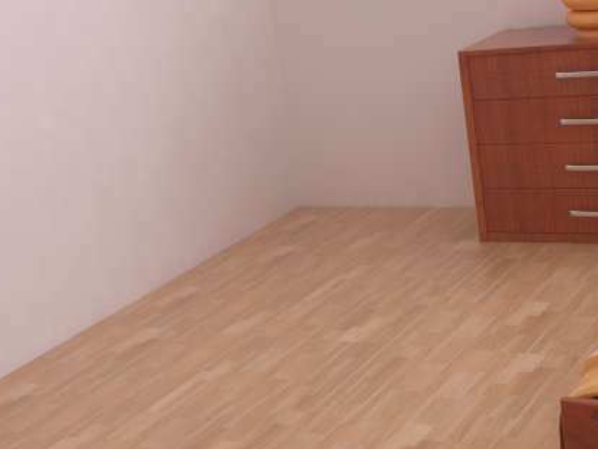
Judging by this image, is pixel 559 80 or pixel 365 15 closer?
pixel 559 80

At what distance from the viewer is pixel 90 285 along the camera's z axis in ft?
12.7

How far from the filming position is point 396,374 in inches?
126

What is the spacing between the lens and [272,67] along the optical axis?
15.8 ft

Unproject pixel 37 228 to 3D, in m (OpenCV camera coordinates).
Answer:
(-0.75, 0.01, 3.65)

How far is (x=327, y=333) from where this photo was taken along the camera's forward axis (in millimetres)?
3551

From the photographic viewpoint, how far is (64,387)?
3.40m

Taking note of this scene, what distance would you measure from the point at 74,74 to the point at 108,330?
2.52 feet

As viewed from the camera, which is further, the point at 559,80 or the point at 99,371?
the point at 559,80

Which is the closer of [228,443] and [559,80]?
[228,443]

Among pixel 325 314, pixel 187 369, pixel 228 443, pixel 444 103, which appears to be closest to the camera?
pixel 228 443

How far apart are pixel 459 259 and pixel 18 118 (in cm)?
143

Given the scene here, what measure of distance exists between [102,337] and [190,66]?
106 cm

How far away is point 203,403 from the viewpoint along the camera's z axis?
10.4 ft

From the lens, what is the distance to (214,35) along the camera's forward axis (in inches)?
175

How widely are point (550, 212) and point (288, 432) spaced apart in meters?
1.47

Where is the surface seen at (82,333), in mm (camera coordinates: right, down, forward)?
(-645, 323, 3821)

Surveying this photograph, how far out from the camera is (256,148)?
4704 mm

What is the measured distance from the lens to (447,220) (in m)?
4.51

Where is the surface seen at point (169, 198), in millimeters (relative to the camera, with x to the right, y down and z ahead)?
(-428, -86, 4228)

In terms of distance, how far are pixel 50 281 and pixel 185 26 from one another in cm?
107

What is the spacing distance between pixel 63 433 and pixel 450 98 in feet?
6.74

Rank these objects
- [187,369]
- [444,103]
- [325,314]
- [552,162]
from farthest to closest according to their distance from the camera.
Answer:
[444,103], [552,162], [325,314], [187,369]
